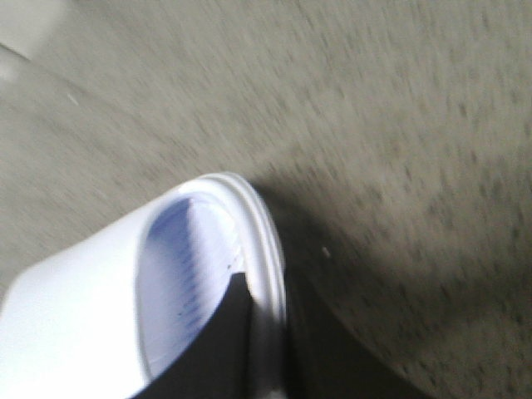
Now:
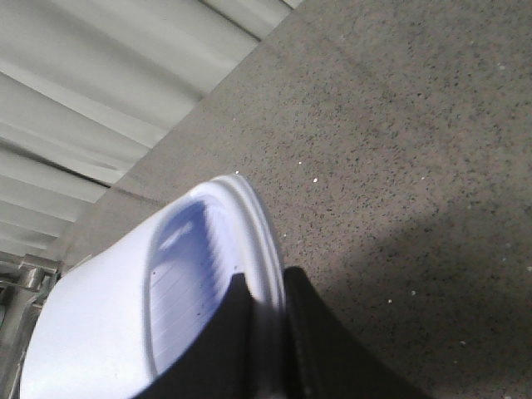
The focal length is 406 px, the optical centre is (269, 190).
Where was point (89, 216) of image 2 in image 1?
out of view
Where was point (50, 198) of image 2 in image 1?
out of view
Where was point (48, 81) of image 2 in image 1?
out of view
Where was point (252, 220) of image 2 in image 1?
moved
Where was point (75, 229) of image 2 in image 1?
out of view
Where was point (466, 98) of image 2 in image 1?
hidden
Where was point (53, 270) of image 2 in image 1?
out of view
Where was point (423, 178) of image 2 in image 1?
hidden
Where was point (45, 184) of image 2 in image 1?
out of view
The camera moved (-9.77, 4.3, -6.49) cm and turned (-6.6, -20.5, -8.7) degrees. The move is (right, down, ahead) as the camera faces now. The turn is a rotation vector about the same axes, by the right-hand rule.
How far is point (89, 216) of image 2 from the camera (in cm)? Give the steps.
In image 1: out of view, so can't triangulate
Depth by eye ≈ 108.9 cm
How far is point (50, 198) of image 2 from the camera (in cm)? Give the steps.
In image 1: out of view, so can't triangulate
Depth by eye ≈ 110.0 cm
